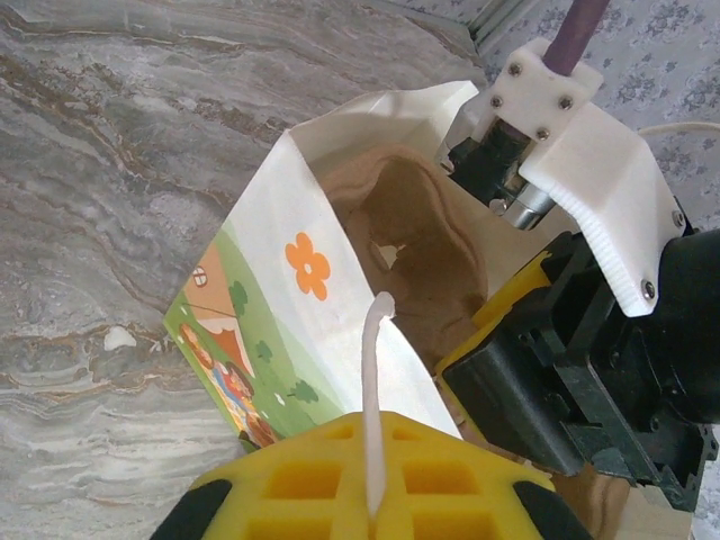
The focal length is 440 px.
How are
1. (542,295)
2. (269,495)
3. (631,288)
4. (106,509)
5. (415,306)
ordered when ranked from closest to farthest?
(269,495) < (631,288) < (542,295) < (415,306) < (106,509)

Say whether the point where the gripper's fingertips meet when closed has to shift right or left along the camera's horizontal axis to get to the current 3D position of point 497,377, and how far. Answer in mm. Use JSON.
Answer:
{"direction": "right", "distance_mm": 43}

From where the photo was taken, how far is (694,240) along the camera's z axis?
127mm

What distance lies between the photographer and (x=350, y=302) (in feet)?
0.52

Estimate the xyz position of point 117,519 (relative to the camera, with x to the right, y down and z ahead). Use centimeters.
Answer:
(-16.9, 17.0, 29.8)

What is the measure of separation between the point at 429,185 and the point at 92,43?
0.37 m

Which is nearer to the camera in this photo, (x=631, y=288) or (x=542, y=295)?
(x=631, y=288)

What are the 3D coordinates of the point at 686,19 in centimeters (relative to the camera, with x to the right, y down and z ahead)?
(41.0, -32.1, 55.9)

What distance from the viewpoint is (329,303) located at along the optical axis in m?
0.17

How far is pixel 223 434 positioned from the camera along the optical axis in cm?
34.9

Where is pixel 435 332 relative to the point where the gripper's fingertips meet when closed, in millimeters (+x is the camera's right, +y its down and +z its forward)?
(33, -5, 121)

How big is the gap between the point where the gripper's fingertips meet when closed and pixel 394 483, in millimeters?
31

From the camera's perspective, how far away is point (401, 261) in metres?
0.25

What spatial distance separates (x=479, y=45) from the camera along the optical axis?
2.603ft

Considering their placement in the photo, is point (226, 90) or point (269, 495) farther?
point (226, 90)

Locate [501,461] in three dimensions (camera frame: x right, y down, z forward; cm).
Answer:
(2.1, 3.0, 6.8)

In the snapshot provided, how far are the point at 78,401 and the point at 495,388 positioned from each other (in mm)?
297

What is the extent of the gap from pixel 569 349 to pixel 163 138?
0.40 metres

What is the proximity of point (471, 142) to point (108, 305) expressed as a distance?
1.040 ft

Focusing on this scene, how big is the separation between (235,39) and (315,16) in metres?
0.13

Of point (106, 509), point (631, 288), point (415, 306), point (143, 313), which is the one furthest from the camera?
point (143, 313)

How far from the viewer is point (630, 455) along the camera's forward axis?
4.59 inches

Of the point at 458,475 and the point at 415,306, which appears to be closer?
the point at 458,475

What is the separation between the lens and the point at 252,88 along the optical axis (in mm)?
473

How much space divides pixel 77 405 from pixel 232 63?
36.2 cm

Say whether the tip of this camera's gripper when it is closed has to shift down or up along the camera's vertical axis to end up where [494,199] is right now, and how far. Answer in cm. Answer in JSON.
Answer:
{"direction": "up", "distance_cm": 5.6}

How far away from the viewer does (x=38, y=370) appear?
30.2 centimetres
